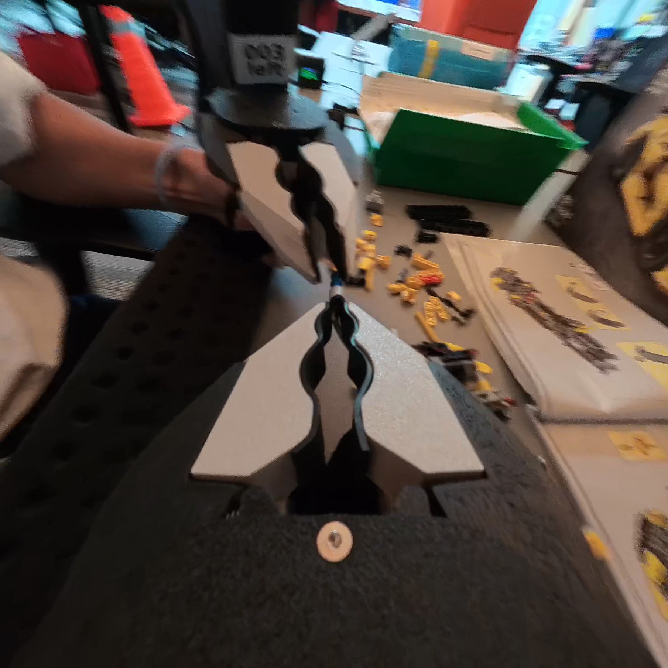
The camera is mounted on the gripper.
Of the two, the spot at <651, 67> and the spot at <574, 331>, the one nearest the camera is the spot at <574, 331>.
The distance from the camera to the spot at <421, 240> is 378 millimeters.
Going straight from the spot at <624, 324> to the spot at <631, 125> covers 252 millimeters.
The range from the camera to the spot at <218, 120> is 183 millimeters.
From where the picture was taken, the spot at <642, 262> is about 342 millimeters away.
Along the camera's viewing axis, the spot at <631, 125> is 358 millimeters out.
